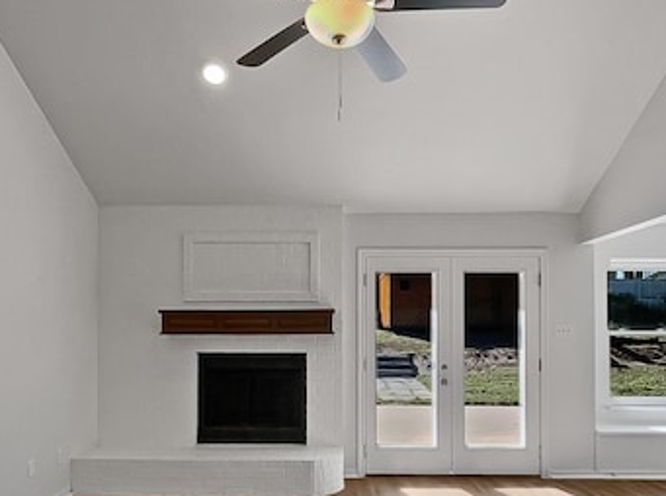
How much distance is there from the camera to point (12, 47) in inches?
176

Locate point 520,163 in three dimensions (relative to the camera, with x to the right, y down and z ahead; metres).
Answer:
(1.55, -0.68, 5.57)

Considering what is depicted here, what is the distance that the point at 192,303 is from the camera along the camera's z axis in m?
5.97

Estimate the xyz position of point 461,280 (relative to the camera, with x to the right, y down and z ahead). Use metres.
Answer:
(1.21, 0.32, 6.20)

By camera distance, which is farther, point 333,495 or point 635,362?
point 635,362

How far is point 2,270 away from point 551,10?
12.6 ft

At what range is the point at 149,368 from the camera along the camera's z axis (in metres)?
5.89

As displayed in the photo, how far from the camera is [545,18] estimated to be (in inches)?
171

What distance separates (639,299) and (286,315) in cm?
371

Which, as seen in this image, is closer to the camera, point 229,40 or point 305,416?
point 229,40

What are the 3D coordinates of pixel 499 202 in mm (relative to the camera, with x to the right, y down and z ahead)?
(1507, -395, 6089)

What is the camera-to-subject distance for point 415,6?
2917 mm

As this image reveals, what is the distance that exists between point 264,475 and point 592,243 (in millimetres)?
3664

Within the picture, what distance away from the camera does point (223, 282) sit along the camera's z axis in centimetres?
598

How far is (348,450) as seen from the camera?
593cm

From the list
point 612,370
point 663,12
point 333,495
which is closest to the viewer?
point 663,12

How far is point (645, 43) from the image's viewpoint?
4.47 metres

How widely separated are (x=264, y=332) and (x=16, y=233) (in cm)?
222

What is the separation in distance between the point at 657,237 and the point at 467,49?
11.2 feet

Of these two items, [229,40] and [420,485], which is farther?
[420,485]

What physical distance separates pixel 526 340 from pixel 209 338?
2932 mm

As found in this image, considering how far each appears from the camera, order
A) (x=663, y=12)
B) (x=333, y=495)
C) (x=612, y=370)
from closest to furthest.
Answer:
(x=663, y=12)
(x=333, y=495)
(x=612, y=370)

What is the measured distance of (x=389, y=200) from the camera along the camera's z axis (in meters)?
6.03
